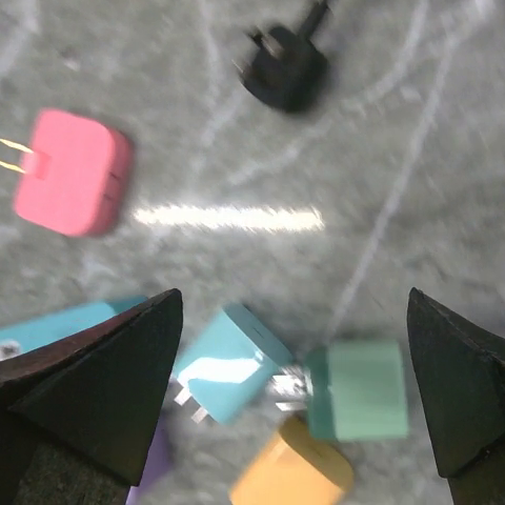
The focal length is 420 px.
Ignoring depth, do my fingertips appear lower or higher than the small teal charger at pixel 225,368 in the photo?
higher
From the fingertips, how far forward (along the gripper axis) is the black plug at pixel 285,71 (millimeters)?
104
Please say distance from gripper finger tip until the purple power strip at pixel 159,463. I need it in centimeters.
14.1
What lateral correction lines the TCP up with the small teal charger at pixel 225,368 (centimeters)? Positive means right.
-3.3
